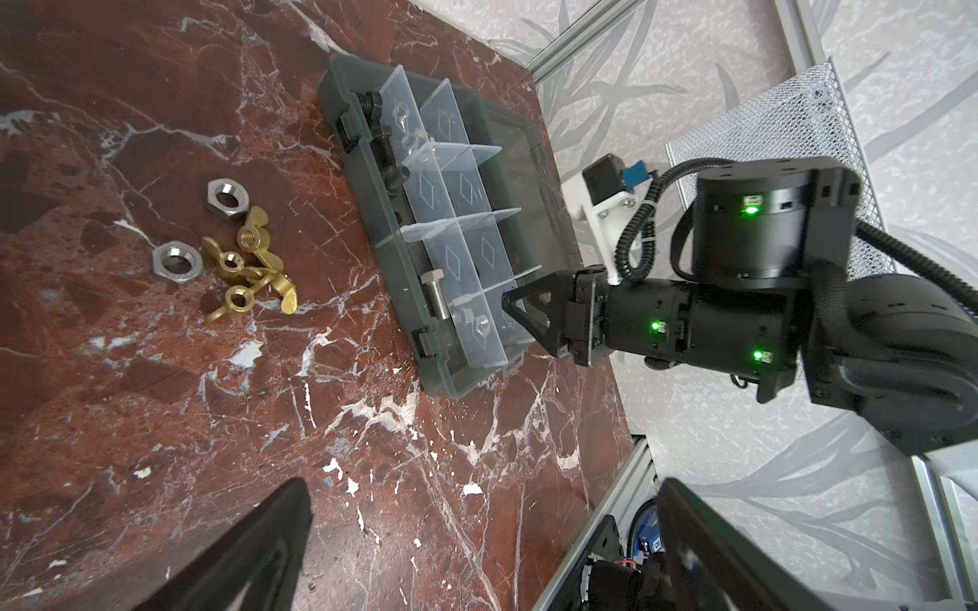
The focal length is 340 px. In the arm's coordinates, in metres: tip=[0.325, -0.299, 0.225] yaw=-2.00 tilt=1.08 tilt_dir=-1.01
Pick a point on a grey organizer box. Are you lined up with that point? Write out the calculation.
Grey organizer box: at (450, 383)
Spot straight below the gripper: (256, 469)
Error right in the picture ≈ 0.125 m
Error up in the picture ≈ 0.061 m
Picture right, in the arm's axes = (cos(yaw), sin(yaw)) = (cos(-2.00), sin(-2.00)) = (-0.416, -0.909)
Picture up, in the arm's axes = (-sin(yaw), cos(yaw)) = (0.909, -0.416)
Move = error right × picture right + error up × picture up = 0.125 × (-0.416, -0.909) + 0.061 × (0.909, -0.416) = (0.003, -0.139) m
New position = tip + move = (0.325, -0.299) + (0.003, -0.139) = (0.328, -0.438) m
Length of the move = √(0.003² + (-0.139)²) = 0.139 m
Lined up (within 0.02 m)? 0.139 ≥ 0.02, so no
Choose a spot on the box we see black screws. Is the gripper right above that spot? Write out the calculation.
Box we see black screws: at (383, 148)
Spot straight below the gripper: (256, 469)
Error right in the picture ≈ 0.052 m
Error up in the picture ≈ 0.277 m
Picture right, in the arm's axes = (cos(yaw), sin(yaw)) = (cos(-2.00), sin(-2.00)) = (-0.416, -0.909)
Picture up, in the arm's axes = (-sin(yaw), cos(yaw)) = (0.909, -0.416)
Move = error right × picture right + error up × picture up = 0.052 × (-0.416, -0.909) + 0.277 × (0.909, -0.416) = (0.230, -0.163) m
New position = tip + move = (0.325, -0.299) + (0.230, -0.163) = (0.555, -0.462) m
Length of the move = √(0.230² + (-0.163)²) = 0.282 m
Lined up (within 0.02 m)? 0.282 ≥ 0.02, so no
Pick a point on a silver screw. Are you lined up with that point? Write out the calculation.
Silver screw: at (437, 296)
Spot straight below the gripper: (256, 469)
Error right in the picture ≈ 0.129 m
Error up in the picture ≈ 0.148 m
Picture right, in the arm's axes = (cos(yaw), sin(yaw)) = (cos(-2.00), sin(-2.00)) = (-0.416, -0.909)
Picture up, in the arm's axes = (-sin(yaw), cos(yaw)) = (0.909, -0.416)
Move = error right × picture right + error up × picture up = 0.129 × (-0.416, -0.909) + 0.148 × (0.909, -0.416) = (0.081, -0.179) m
New position = tip + move = (0.325, -0.299) + (0.081, -0.179) = (0.406, -0.478) m
Length of the move = √(0.081² + (-0.179)²) = 0.196 m
Lined up (within 0.02 m)? 0.196 ≥ 0.02, so no
